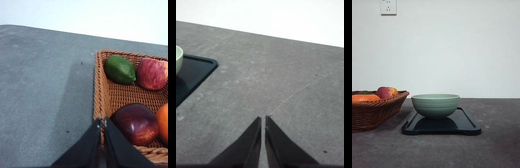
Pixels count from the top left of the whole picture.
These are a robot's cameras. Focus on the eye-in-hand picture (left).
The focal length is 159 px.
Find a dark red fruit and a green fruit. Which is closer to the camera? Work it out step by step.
Dark red fruit: at (136, 123), depth ≈ 20.0 cm
Green fruit: at (120, 69), depth ≈ 35.0 cm
Depths: 20.0 < 35.0
Closer to the camera: dark red fruit
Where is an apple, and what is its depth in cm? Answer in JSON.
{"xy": [153, 73], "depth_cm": 33.5}
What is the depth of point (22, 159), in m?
0.208
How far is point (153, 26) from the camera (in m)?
0.699
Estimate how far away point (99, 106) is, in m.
0.220
